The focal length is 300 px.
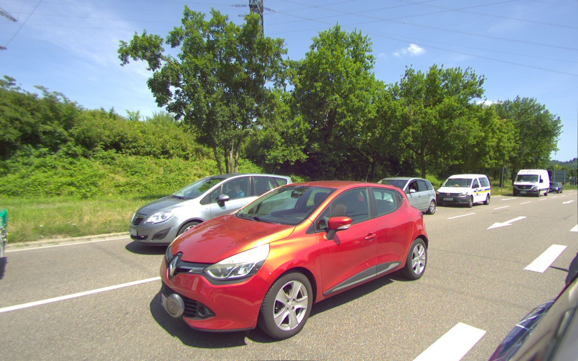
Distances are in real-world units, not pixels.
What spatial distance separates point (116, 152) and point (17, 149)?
5514 millimetres

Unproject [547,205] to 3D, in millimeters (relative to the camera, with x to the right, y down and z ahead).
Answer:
(14821, 1555, 16858)

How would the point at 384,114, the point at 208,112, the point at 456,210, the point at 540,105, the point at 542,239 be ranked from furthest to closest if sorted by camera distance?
the point at 540,105, the point at 384,114, the point at 456,210, the point at 208,112, the point at 542,239

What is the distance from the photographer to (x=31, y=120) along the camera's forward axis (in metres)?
14.8

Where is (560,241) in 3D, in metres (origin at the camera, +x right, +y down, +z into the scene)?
(6.67, 1.50, 7.25)

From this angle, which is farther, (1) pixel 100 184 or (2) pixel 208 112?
(1) pixel 100 184

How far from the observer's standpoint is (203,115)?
1128 centimetres

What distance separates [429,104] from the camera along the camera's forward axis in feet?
80.9

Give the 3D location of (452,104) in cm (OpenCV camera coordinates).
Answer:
(1183, -492, 2106)

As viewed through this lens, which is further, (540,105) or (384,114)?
(540,105)

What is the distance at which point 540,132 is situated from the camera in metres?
42.6

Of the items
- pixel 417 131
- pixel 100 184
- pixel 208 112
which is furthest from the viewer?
pixel 417 131

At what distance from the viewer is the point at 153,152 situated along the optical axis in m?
21.5

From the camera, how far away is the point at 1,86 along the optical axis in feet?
53.2

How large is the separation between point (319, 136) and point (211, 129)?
17216 millimetres

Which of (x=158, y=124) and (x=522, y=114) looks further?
(x=522, y=114)

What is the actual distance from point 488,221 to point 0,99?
66.3ft

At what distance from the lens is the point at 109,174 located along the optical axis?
54.9 ft

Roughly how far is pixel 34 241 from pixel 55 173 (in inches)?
419

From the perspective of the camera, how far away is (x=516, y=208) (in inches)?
587

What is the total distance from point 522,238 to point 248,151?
2205 cm

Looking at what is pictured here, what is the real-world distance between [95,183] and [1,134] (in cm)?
443

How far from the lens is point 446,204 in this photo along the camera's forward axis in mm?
17115
